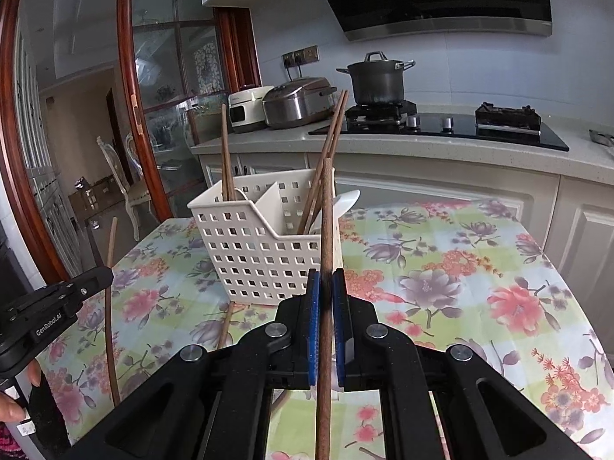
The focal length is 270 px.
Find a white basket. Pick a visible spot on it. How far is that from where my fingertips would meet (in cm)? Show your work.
Where the fingertips would meet: pixel (327, 286), depth ≈ 12.9 cm
White basket: pixel (263, 265), depth ≈ 28.4 cm
Ahead = object depth - fingertip depth = 28.4 - 12.9 = 15.5 cm
Right of the fingertips ≈ -6.8 cm
Down from the fingertips ≈ 2.1 cm
Distance = √(ahead² + right² + down²) = √(15.5² + (-6.8)² + 2.1²) = 17.1 cm
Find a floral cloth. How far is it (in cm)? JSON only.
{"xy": [448, 273], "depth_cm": 32.7}
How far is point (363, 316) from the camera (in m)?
0.09
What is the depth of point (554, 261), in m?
0.51
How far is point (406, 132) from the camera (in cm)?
70.2
